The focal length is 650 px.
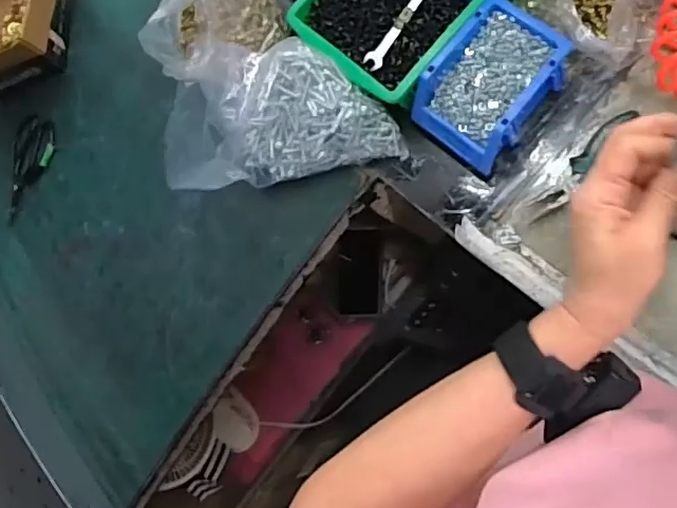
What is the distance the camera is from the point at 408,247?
1039mm

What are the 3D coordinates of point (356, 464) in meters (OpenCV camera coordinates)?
(0.005, 0.126, 0.378)

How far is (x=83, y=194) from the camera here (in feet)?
2.771

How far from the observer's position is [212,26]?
709mm

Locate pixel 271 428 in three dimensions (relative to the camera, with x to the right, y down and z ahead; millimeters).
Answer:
(-130, 308, 1127)

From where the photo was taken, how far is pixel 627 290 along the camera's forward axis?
325 mm

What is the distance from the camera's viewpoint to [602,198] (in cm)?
32.8

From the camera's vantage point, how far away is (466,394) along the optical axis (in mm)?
362

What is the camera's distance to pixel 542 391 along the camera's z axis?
13.89 inches

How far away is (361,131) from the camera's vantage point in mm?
662

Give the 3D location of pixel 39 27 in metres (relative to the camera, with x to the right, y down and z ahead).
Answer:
(-0.445, -0.290, 0.818)

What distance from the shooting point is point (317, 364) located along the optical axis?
1.125m
